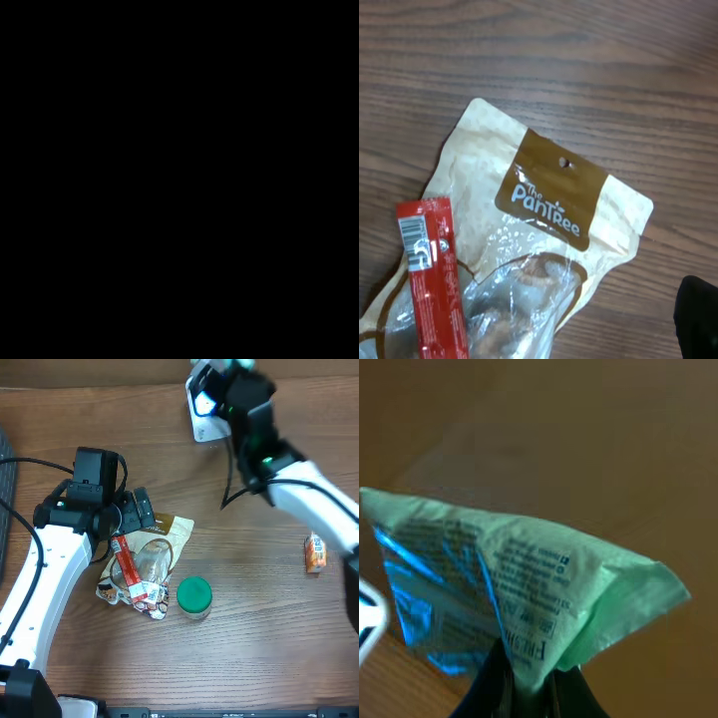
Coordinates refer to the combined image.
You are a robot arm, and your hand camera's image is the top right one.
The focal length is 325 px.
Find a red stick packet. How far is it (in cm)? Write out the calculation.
Location: (432, 284)
Opposite edges: (410, 282), (458, 277)
Size in pixels = √((458 - 410)² + (282 - 277)²) = 48 px
Real size ≈ 2.9 cm
Distance = focal length · real size / size in pixels = 325 · 2.9 / 48 = 19.6 cm
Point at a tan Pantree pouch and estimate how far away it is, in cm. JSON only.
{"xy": [548, 216], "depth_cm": 20.6}
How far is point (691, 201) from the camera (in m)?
0.249
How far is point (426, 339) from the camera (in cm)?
18.9
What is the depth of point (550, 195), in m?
0.213
